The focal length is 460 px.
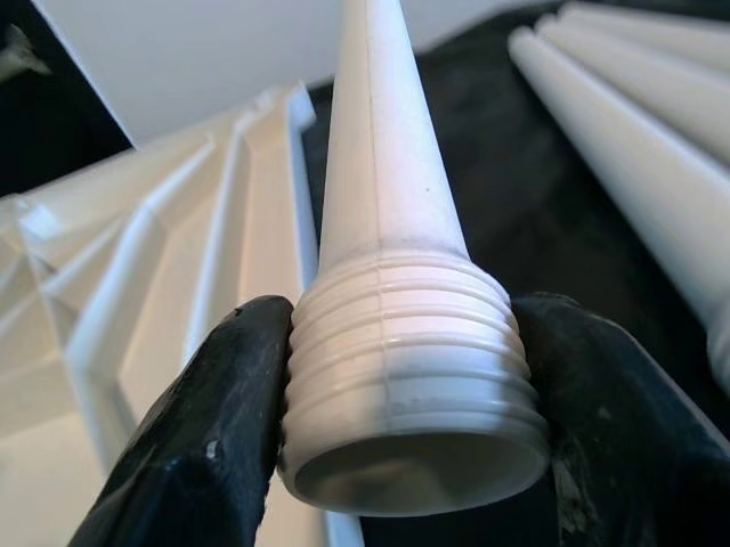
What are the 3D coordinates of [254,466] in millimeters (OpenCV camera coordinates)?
(-15, 28, 63)

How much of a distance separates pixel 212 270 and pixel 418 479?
7.56 inches

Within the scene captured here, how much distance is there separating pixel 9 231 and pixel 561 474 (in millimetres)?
455

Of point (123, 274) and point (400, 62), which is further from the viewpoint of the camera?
point (123, 274)

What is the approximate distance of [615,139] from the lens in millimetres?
194

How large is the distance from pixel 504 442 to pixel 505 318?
0.020m

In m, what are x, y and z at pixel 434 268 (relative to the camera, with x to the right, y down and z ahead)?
(0.011, 0.001, 0.077)

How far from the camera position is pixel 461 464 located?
0.082 metres

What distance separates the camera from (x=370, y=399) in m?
0.062

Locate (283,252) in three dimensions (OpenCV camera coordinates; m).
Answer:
(-0.041, -0.005, 0.227)

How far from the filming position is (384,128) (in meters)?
0.130

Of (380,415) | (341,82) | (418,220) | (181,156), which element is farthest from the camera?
(181,156)

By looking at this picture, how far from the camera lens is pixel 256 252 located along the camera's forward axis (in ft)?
0.787

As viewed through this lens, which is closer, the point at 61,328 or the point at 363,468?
the point at 363,468

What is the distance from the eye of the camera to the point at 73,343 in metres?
0.209

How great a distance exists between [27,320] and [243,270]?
124 millimetres

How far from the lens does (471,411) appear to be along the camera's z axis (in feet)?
0.203

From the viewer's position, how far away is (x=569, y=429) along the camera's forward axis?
0.214 feet

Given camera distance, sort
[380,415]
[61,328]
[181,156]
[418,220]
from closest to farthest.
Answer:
[380,415] < [418,220] < [61,328] < [181,156]

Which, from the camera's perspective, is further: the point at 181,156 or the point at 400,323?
the point at 181,156

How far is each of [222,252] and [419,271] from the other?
207 millimetres

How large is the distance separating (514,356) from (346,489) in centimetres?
3.8

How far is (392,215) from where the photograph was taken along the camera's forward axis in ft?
0.320
